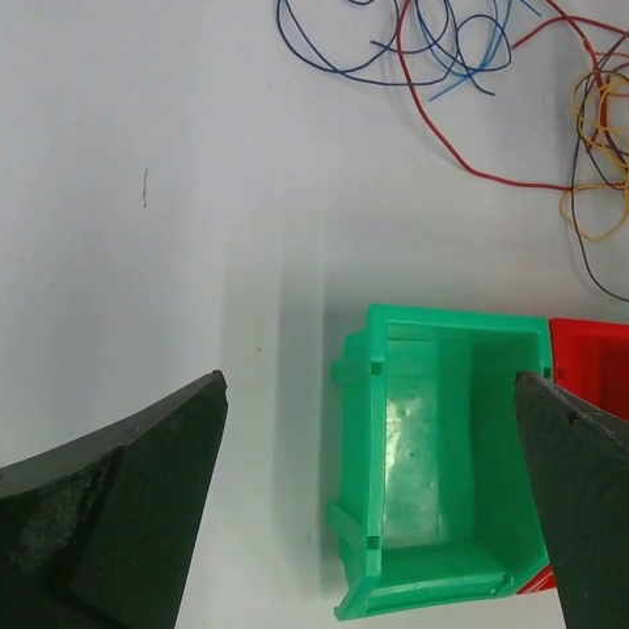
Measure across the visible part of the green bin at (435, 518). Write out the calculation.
Real span ~ 17.5 cm
Opposite edges: (436, 602), (442, 310)
Apparent span = sqrt((442 - 436)**2 + (602 - 310)**2) = 292 px
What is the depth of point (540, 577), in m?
0.315
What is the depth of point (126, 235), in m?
0.311
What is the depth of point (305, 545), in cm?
32.4
